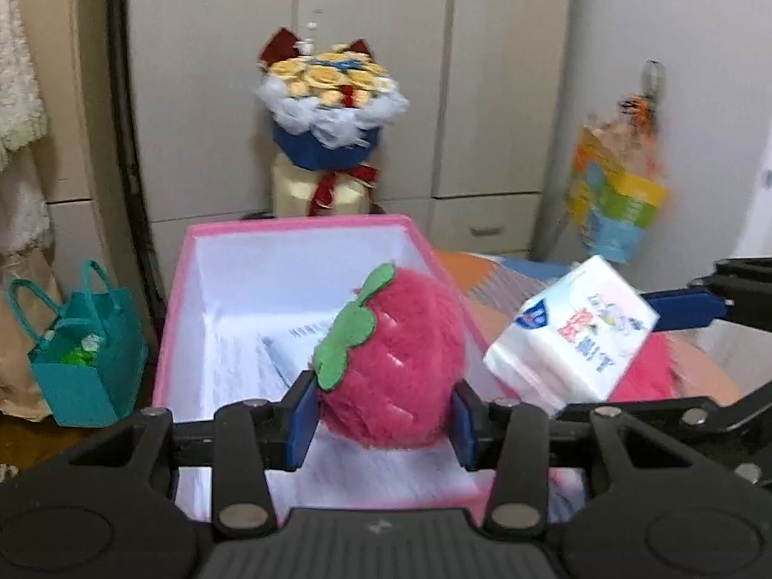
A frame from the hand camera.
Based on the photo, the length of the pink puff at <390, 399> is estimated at 0.05 m.
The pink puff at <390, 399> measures 0.03 m across.
